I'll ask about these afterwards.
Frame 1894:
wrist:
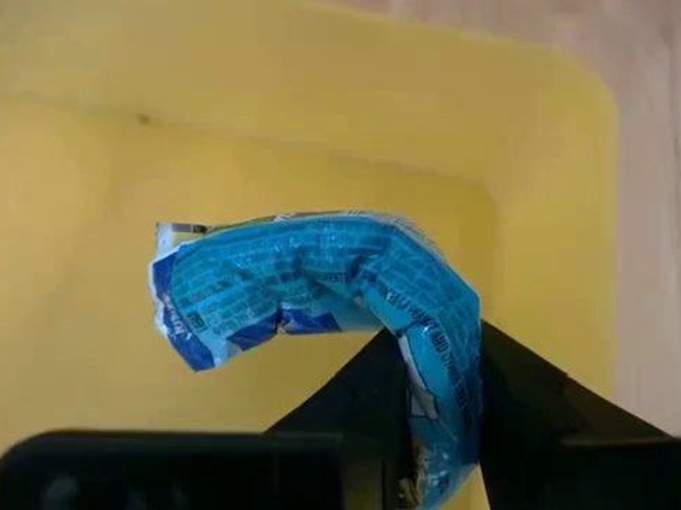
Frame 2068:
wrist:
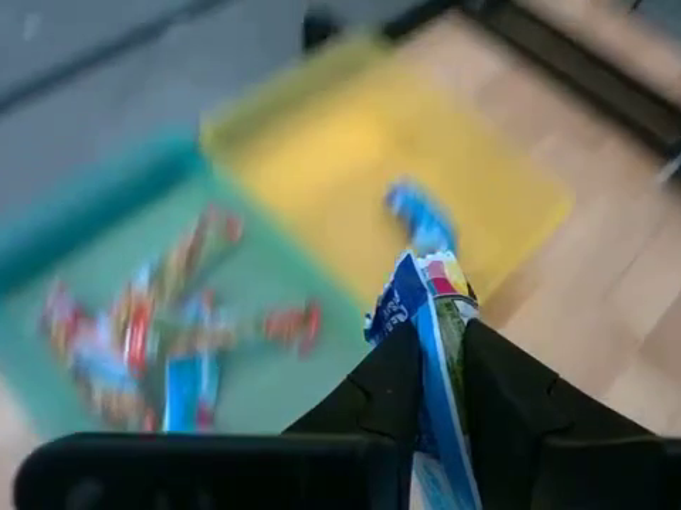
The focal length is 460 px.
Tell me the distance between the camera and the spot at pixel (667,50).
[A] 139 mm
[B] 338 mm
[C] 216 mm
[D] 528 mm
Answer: D
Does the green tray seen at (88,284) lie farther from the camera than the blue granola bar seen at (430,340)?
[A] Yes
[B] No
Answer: A
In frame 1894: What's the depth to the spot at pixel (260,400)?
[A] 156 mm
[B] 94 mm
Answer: A
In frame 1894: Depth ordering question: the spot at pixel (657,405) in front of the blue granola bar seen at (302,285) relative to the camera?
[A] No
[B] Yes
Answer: A
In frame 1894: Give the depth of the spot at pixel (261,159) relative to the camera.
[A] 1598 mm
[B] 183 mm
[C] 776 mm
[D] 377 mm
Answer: B
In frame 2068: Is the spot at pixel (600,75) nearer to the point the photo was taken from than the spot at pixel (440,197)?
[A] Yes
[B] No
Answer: B
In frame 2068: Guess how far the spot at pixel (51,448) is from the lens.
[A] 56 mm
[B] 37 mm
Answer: B
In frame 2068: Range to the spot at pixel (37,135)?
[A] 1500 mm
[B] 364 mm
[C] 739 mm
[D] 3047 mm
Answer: A
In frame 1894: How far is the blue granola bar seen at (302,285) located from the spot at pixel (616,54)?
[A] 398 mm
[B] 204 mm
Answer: B
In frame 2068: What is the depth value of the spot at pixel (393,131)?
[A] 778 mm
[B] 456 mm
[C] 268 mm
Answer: B
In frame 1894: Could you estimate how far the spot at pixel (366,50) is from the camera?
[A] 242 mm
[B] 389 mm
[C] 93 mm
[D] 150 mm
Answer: D
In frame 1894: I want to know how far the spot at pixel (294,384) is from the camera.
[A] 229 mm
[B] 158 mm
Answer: B
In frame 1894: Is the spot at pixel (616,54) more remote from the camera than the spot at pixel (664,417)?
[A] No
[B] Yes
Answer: B
